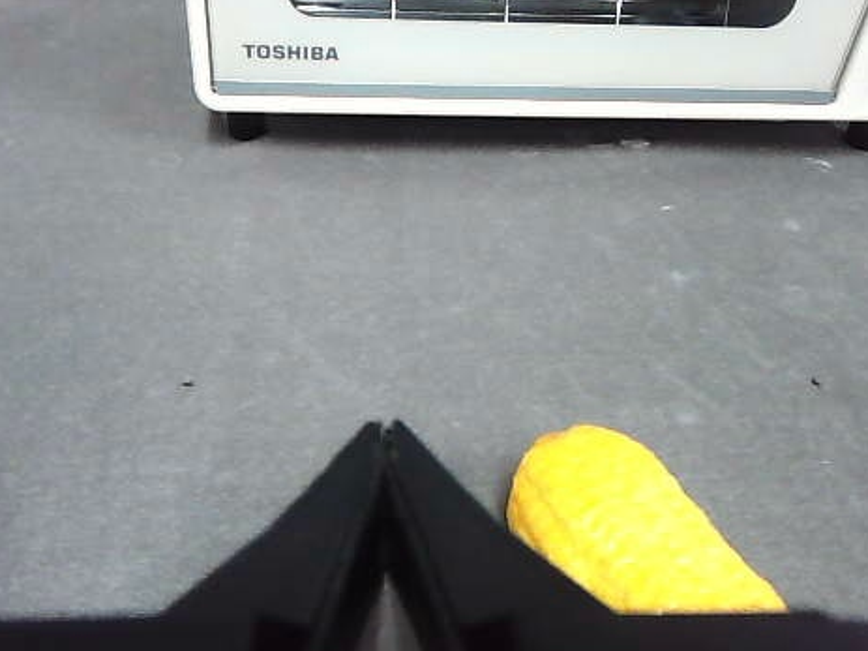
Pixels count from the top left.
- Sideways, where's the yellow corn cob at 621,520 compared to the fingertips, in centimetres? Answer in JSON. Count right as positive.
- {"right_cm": 5.5}
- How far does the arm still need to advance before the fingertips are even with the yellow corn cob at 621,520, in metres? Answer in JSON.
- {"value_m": 0.066}
